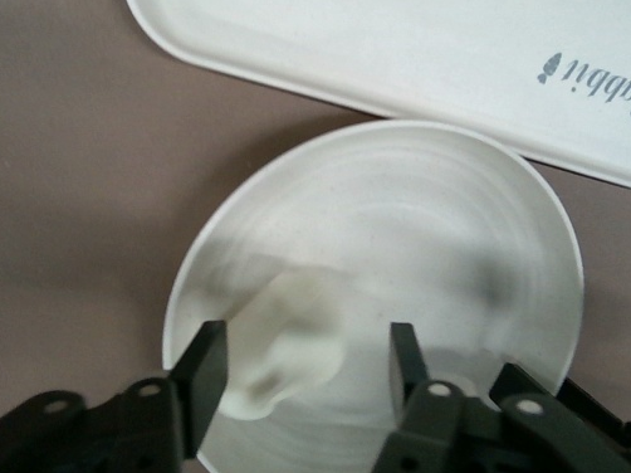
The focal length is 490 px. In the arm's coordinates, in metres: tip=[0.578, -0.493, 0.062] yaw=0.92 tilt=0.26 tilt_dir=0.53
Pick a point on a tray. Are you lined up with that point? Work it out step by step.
Tray: at (549, 15)
Spot straight below the gripper: (286, 306)
Error right in the picture ≈ 0.127 m
Error up in the picture ≈ 0.123 m
Picture right, in the arm's axes = (cos(yaw), sin(yaw)) = (cos(0.92), sin(0.92)) = (0.606, 0.796)
Picture up, in the arm's axes = (-sin(yaw), cos(yaw)) = (-0.796, 0.606)
Move = error right · picture right + error up · picture up = 0.127 · (0.606, 0.796) + 0.123 · (-0.796, 0.606) = (-0.021, 0.176) m
New position = tip + move = (0.578, -0.493) + (-0.021, 0.176) = (0.557, -0.317) m
Distance to move = √((-0.021)² + 0.176²) = 0.177 m
Lined up (within 0.02 m)? 0.177 ≥ 0.02, so no
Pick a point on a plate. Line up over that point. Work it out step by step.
Plate: at (435, 232)
Spot straight below the gripper: (286, 306)
Error right in the picture ≈ 0.074 m
Error up in the picture ≈ 0.024 m
Picture right, in the arm's axes = (cos(yaw), sin(yaw)) = (cos(0.92), sin(0.92)) = (0.606, 0.796)
Picture up, in the arm's axes = (-sin(yaw), cos(yaw)) = (-0.796, 0.606)
Move = error right · picture right + error up · picture up = 0.074 · (0.606, 0.796) + 0.024 · (-0.796, 0.606) = (0.026, 0.073) m
New position = tip + move = (0.578, -0.493) + (0.026, 0.073) = (0.604, -0.420) m
Distance to move = √(0.026² + 0.073²) = 0.077 m
Lined up to begin with (within 0.02 m)? 0.077 ≥ 0.02, so no
